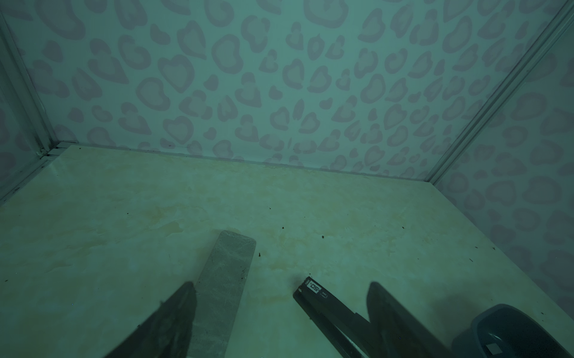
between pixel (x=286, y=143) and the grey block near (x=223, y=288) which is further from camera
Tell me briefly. Looks like pixel (x=286, y=143).
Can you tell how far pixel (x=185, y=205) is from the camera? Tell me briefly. 16.6 in, roughly.
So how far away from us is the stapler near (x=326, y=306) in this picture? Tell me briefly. About 11.7 in from the camera.
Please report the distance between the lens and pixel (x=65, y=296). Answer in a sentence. That's 10.5 in.
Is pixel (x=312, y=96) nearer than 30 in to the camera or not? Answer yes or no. Yes
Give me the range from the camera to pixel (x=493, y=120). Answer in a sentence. Its depth is about 24.9 in.
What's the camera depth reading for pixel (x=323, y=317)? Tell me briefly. Approximately 12.1 in.
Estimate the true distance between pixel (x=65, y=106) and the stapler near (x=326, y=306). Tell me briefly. Around 26.3 in, point to point.
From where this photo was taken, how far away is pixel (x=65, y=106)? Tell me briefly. Estimated at 18.0 in.
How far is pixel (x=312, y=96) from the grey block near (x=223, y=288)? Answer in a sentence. My estimate is 18.3 in.
